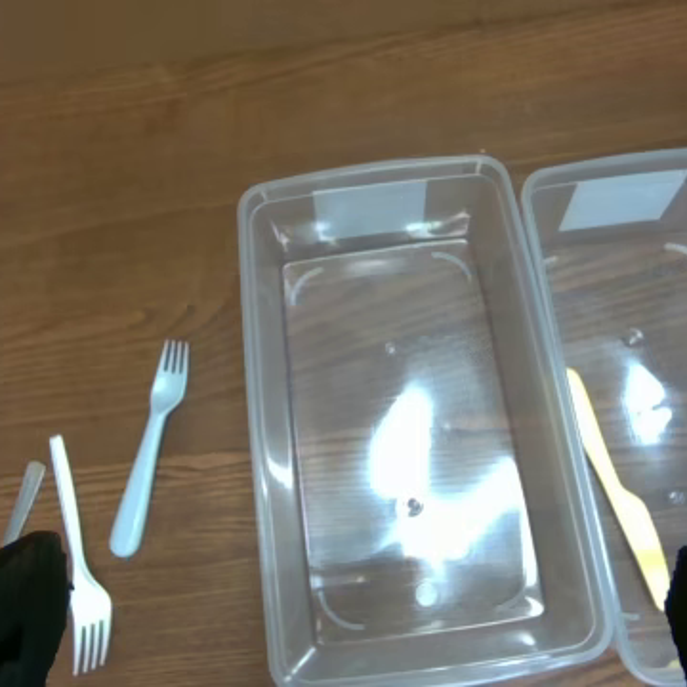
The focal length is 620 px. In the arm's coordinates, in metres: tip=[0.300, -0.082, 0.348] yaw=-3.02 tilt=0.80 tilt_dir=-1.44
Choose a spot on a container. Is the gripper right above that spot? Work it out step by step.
Container: at (436, 573)
Spot straight below the gripper: (376, 567)
Gap right in the image ~ 0.041 m
Gap up in the image ~ -0.004 m
Image right, in the arm's axes = (cos(yaw), sin(yaw)) = (cos(-3.02), sin(-3.02)) = (-0.993, -0.121)
Image up, in the arm's axes = (-sin(yaw), cos(yaw)) = (0.121, -0.993)
Move = gap right * image right + gap up * image up = 0.041 * (-0.993, -0.121) + (-0.004) * (0.121, -0.993) = (-0.041, -0.001) m
Target = tip + move = (0.300, -0.082) + (-0.041, -0.001) = (0.259, -0.083) m
Length of the move = sqrt((-0.041)**2 + (-0.001)**2) = 0.041 m
Lined up (within 0.02 m)? 0.041 >= 0.02, so no
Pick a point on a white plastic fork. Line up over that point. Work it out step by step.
White plastic fork: at (168, 388)
Spot straight below the gripper: (376, 567)
Gap right in the image ~ -0.160 m
Gap up in the image ~ 0.128 m
Image right, in the arm's axes = (cos(yaw), sin(yaw)) = (cos(-3.02), sin(-3.02)) = (-0.993, -0.121)
Image up, in the arm's axes = (-sin(yaw), cos(yaw)) = (0.121, -0.993)
Move = gap right * image right + gap up * image up = -0.160 * (-0.993, -0.121) + 0.128 * (0.121, -0.993) = (0.174, -0.108) m
Target = tip + move = (0.300, -0.082) + (0.174, -0.108) = (0.474, -0.190) m
Length of the move = sqrt(0.174**2 + (-0.108)**2) = 0.205 m
Lined up before moving (within 0.02 m)? 0.205 >= 0.02, so no
